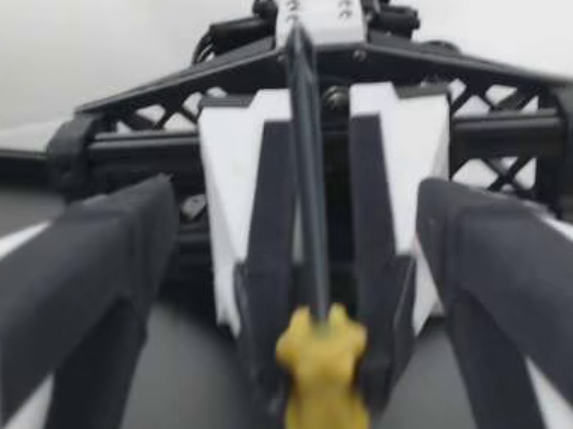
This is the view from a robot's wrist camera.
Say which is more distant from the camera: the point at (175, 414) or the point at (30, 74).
point at (30, 74)

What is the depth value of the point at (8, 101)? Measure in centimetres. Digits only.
88.1

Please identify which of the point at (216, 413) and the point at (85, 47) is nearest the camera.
point at (216, 413)

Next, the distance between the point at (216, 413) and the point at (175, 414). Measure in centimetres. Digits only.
2.3

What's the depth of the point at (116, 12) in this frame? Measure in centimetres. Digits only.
86.4

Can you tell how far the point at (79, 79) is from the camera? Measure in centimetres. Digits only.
88.4

